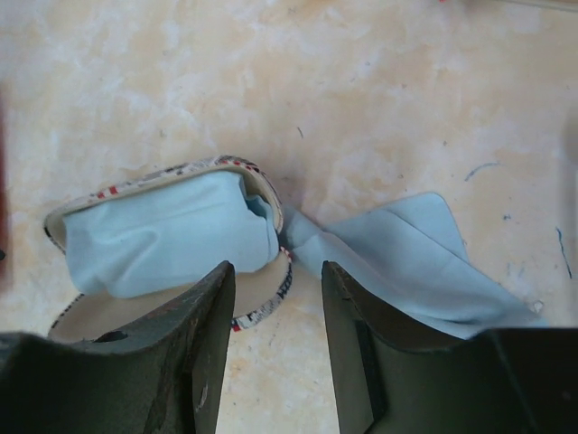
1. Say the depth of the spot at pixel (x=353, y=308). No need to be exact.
9 cm
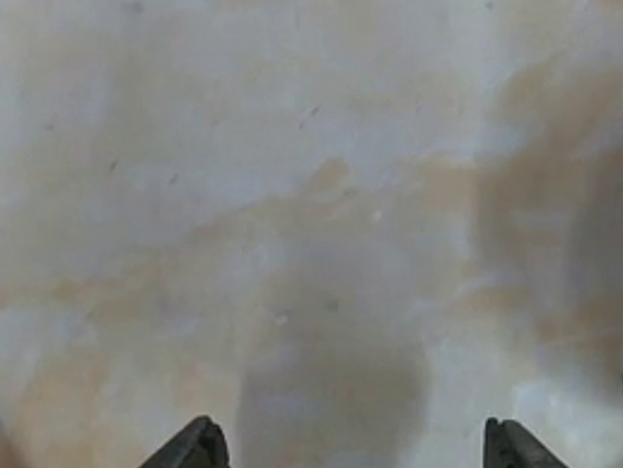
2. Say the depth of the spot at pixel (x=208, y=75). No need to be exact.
16 cm
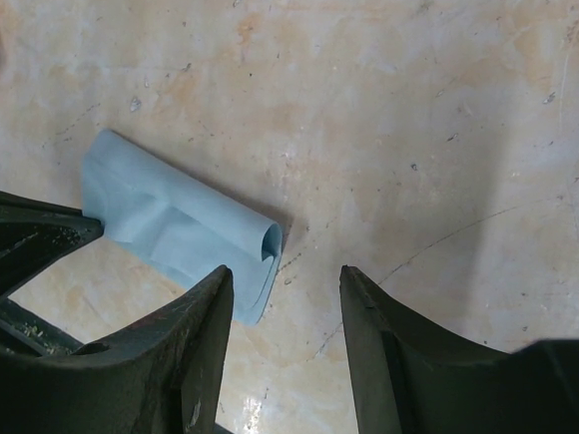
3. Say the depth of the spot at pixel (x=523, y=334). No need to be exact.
14 cm
